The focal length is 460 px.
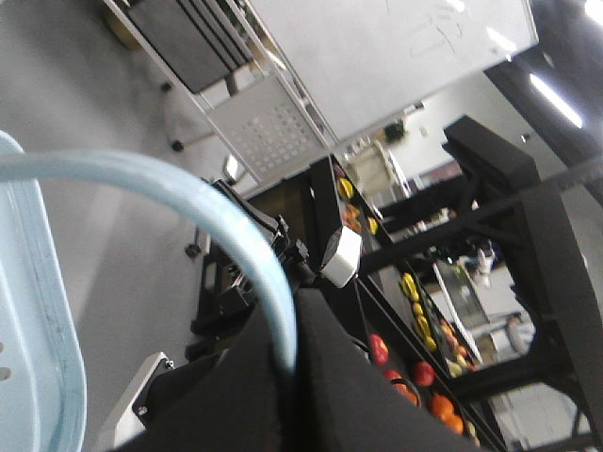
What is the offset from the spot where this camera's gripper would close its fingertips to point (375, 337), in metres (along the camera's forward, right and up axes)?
(1.333, 0.262, -0.371)

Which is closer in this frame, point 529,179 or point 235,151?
point 529,179

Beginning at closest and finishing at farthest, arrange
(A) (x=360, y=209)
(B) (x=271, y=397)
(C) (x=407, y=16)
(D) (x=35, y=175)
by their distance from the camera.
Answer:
(B) (x=271, y=397) < (D) (x=35, y=175) < (C) (x=407, y=16) < (A) (x=360, y=209)

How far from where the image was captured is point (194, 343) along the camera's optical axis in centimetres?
189.4

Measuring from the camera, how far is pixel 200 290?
2.102m

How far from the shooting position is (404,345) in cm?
200.5

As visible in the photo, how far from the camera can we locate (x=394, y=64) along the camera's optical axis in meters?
1.850

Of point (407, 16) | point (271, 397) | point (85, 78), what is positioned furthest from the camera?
point (85, 78)

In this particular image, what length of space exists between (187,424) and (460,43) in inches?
77.22

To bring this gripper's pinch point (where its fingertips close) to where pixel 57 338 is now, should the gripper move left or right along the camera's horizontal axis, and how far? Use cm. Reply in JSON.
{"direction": "left", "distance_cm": 12.7}

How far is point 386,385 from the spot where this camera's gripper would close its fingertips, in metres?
0.048

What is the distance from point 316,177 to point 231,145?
1.322ft

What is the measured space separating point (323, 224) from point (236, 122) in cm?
58.3

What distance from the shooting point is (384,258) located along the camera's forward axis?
160.3cm

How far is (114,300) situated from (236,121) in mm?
870

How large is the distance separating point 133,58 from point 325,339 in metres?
2.690

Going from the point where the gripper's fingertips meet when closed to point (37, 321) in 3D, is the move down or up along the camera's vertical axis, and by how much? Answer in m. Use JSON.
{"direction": "down", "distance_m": 0.030}

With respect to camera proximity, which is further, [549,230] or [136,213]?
[136,213]

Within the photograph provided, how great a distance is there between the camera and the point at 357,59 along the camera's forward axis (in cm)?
183.6

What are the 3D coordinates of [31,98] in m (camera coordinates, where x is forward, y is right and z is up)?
(1.688, -0.934, 0.398)

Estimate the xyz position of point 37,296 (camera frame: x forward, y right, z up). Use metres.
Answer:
(0.246, -0.133, -0.046)

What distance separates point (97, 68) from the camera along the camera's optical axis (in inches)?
84.91

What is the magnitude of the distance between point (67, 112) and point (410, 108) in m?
1.404

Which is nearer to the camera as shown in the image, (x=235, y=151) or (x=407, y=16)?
(x=407, y=16)

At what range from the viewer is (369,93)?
1938 millimetres

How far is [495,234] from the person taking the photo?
1.396 metres

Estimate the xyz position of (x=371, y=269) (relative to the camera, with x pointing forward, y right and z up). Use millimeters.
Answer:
(1621, 280, -214)
